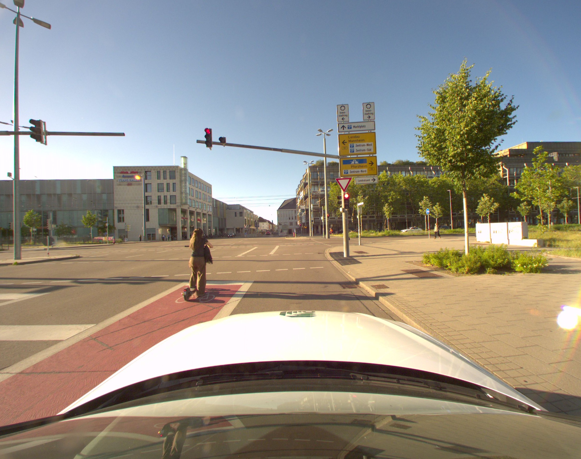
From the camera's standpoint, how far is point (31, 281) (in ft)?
22.3

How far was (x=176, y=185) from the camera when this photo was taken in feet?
202

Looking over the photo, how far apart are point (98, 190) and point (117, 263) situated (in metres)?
68.6

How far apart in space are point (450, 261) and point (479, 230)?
13.1 metres

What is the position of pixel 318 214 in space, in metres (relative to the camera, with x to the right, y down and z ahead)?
(7.39, -4.12, 67.19)

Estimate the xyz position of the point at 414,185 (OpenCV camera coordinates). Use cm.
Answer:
(3126, -1105, 5652)

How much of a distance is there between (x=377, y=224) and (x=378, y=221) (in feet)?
4.95

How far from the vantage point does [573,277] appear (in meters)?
5.09

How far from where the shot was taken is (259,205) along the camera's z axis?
36955 millimetres

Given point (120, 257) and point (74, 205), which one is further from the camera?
point (74, 205)

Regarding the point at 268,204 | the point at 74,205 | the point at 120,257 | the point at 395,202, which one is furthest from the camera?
the point at 74,205

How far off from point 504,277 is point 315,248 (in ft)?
38.0

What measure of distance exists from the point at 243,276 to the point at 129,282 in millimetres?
3264

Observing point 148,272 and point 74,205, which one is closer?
point 148,272

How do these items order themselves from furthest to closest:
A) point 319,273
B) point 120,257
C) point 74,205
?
point 74,205 > point 120,257 > point 319,273

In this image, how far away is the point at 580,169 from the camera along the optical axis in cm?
5926

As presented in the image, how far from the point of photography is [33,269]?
29.9 ft

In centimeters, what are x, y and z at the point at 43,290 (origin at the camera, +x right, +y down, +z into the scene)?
(-659, 160, 570)

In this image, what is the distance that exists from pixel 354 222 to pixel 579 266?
6145 centimetres

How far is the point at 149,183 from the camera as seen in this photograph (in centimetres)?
6114

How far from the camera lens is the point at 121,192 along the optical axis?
198 feet

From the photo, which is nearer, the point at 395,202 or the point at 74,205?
the point at 395,202

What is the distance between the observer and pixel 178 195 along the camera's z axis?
2431 inches
